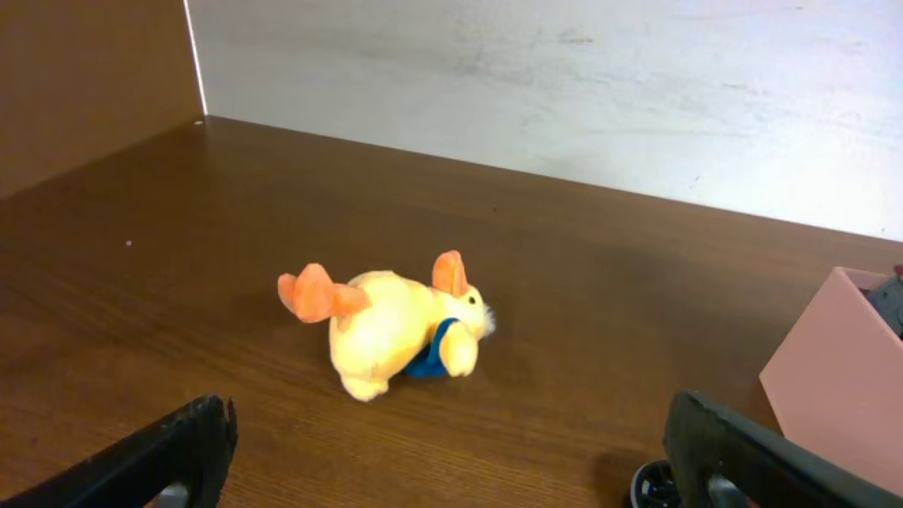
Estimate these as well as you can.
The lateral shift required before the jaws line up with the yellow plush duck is 2.7 cm to the left.
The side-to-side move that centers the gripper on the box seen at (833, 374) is 22.3 cm to the right.
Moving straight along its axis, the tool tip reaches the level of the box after 13.8 cm.
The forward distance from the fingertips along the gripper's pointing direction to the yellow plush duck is 16.1 cm.
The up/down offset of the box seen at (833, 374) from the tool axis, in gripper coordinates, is 10.8 cm down.
